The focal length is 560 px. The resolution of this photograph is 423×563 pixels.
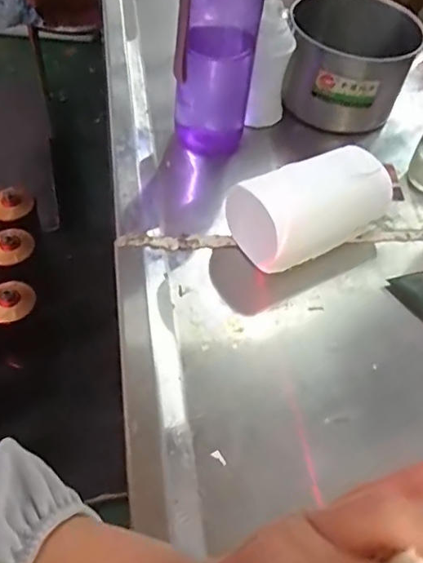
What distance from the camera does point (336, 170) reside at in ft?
1.587

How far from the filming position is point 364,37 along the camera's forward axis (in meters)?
0.635

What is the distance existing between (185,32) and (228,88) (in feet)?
0.213

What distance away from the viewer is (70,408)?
1.048 m

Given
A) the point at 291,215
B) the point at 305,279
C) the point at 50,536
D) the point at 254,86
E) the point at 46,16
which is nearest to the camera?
the point at 50,536

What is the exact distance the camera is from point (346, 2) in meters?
0.612

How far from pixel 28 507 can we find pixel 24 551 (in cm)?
2.1

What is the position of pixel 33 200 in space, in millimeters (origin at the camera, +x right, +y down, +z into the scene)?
(-338, -154, 1059)

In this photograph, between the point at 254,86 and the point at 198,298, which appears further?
the point at 254,86

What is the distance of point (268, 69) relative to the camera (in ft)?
1.932

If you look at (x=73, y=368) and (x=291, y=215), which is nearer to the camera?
(x=291, y=215)

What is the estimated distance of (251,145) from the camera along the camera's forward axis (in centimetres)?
60.2

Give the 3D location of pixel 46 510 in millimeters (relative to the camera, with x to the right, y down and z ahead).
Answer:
(-78, 108, 260)

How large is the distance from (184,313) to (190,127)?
0.732 ft

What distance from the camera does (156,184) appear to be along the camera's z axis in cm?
57.3

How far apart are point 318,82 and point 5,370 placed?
766 millimetres

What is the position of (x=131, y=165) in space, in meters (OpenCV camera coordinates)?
(-0.080, -0.116, 0.561)

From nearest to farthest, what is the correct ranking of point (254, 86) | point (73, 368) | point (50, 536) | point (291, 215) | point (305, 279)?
point (50, 536)
point (291, 215)
point (305, 279)
point (254, 86)
point (73, 368)

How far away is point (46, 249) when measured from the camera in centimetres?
114.7

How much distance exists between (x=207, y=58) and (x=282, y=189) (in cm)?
13.9

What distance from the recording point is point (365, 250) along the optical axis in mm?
532

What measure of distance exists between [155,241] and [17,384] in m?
0.668

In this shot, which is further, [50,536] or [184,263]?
[184,263]
